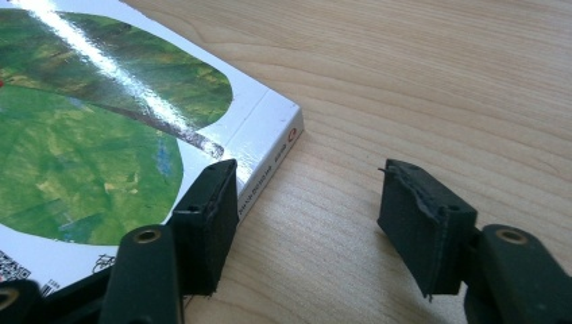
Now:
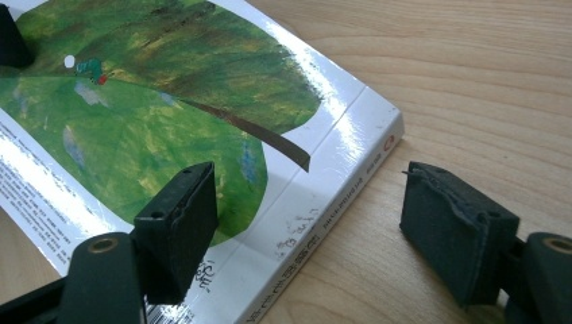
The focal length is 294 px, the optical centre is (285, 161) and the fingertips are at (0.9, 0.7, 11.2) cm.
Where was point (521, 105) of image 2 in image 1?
[379, 115]
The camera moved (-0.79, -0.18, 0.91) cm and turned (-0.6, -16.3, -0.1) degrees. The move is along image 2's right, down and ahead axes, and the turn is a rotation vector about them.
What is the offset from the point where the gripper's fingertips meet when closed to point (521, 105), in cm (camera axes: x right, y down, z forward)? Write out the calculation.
Same point in image 1: (379, 115)
Lens distortion: small
With the camera's turn undone = (379, 115) rotated by (0.6, 16.3, 0.1) degrees = (484, 105)
Disparity in x = 484 - 521 = -37 px
Pixels from centre = 484 - 285 = 199 px
Depth = (focal length · move right - pixels from centre · move ahead) / disparity = (294 · (-0.79) - 199 · 0.91) / (-37) = (-232.26 - 181.09) / (-37) = -413.35 / (-37) = 11.2 cm
Right of the camera = (x - centre x) · depth / focal length = (521 - 285) · 11.2 / 294 = 9.0 cm
Down from the camera = (y - centre y) · depth / focal length = (105 - 161) · 11.2 / 294 = -2.1 cm
From the fingertips = (right, down, depth) - fingertips = (9.0, -2.1, 11.2) - (0.9, 0.7, 11.2) = (8.1, -2.8, 0.0) cm
Would the fingertips close on that exact spot? no
